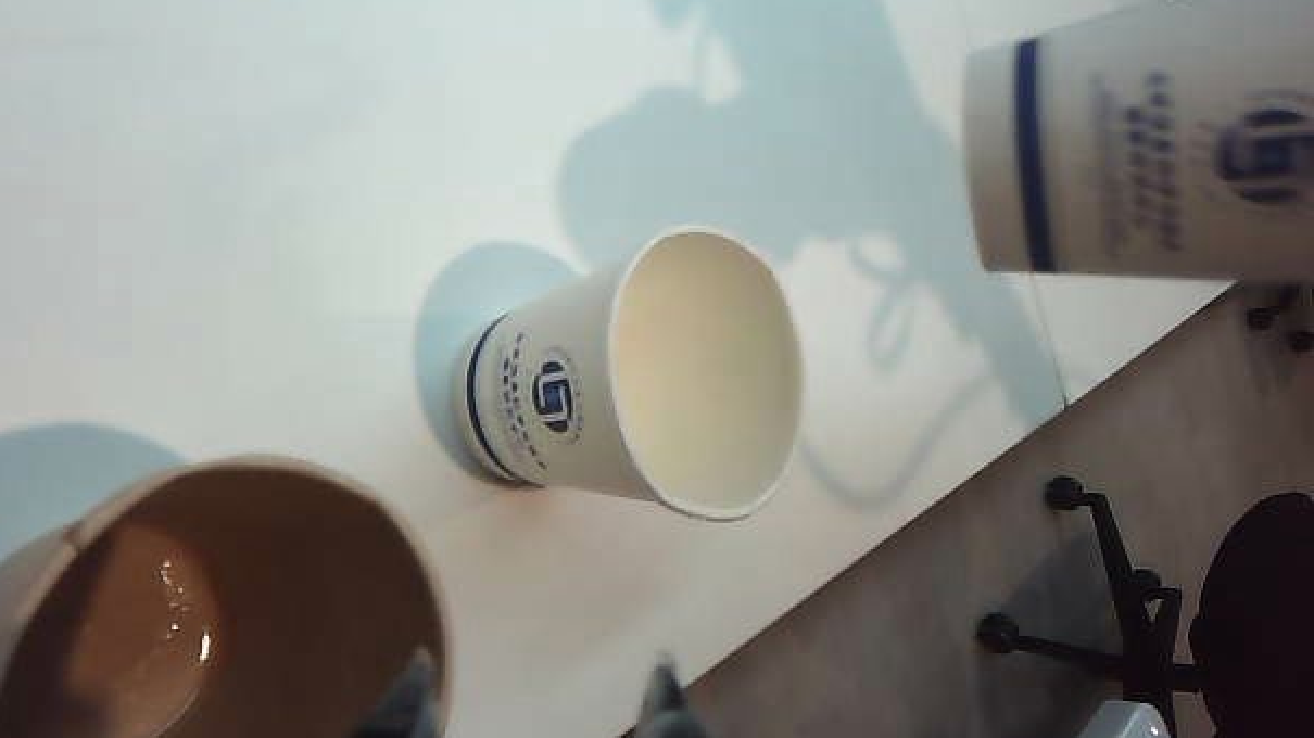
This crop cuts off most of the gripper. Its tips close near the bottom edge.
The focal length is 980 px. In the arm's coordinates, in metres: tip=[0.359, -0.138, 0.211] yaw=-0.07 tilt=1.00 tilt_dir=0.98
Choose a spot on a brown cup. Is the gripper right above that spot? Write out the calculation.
Brown cup: at (185, 641)
Spot straight below the gripper: (115, 650)
Error right in the picture ≈ 0.015 m
Error up in the picture ≈ 0.002 m
Picture right, in the arm's axes = (cos(yaw), sin(yaw)) = (cos(-0.07), sin(-0.07)) = (0.998, -0.070)
Picture up, in the arm's axes = (-sin(yaw), cos(yaw)) = (0.070, 0.998)
Move = error right × picture right + error up × picture up = 0.015 × (0.998, -0.070) + 0.002 × (0.070, 0.998) = (0.015, 0.001) m
Goal = tip + move = (0.359, -0.138) + (0.015, 0.001) = (0.374, -0.137) m
Distance to move = √(0.015² + 0.001²) = 0.015 m
Lined up (within 0.02 m)? 0.015 < 0.02, so yes
